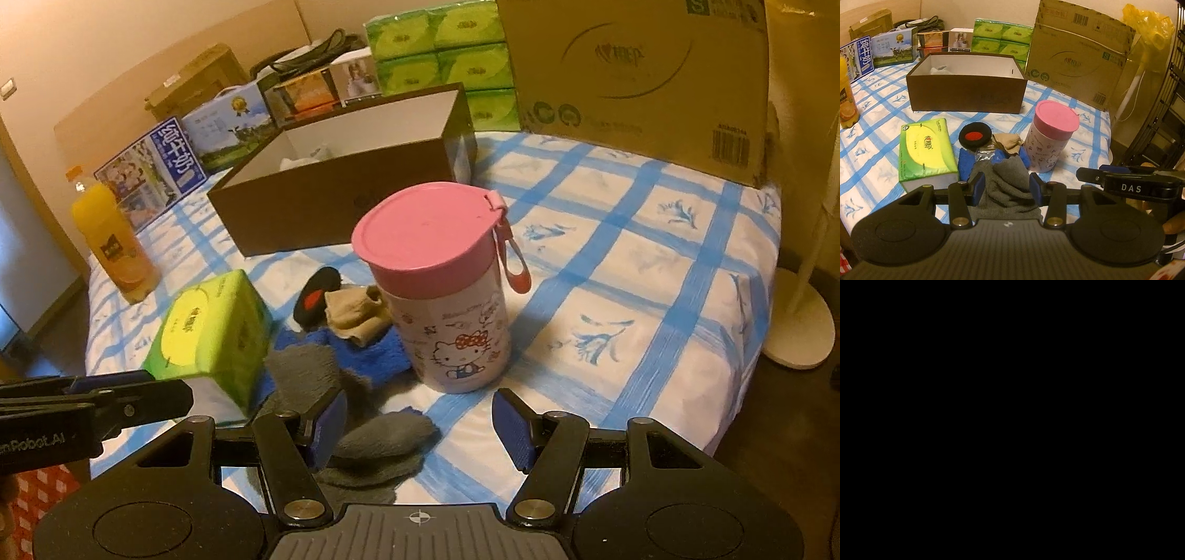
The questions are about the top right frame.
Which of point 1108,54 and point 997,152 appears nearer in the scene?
point 997,152

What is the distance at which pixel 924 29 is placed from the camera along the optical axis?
41.46 inches

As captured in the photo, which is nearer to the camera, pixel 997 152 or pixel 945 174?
pixel 945 174

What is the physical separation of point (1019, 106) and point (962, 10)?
1.328 metres

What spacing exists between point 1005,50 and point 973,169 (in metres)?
0.567

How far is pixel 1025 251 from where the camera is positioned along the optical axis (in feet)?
0.143

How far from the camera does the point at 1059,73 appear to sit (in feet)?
2.055

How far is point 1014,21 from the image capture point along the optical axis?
103.0cm

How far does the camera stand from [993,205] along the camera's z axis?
0.267 metres

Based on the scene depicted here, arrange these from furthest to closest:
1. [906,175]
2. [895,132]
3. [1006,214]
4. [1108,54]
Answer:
[1108,54] > [895,132] > [1006,214] > [906,175]

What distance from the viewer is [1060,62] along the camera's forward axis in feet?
1.945

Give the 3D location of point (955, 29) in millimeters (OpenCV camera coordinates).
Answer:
(-263, -539, 649)

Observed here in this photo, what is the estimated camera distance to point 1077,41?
1.647ft

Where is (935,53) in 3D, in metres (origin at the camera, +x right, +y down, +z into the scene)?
(-0.290, -0.327, 0.529)

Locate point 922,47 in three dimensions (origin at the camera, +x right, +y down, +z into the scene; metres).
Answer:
(-0.468, -0.482, 0.688)

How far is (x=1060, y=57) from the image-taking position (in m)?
0.579

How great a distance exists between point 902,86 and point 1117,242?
28.38 inches

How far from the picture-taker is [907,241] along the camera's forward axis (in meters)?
0.041

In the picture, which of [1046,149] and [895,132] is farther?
[895,132]

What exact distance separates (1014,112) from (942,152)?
294mm

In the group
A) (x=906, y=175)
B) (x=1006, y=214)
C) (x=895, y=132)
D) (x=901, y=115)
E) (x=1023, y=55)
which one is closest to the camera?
(x=906, y=175)

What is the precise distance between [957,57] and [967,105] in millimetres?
258

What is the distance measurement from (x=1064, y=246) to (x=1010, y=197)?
23.0 centimetres
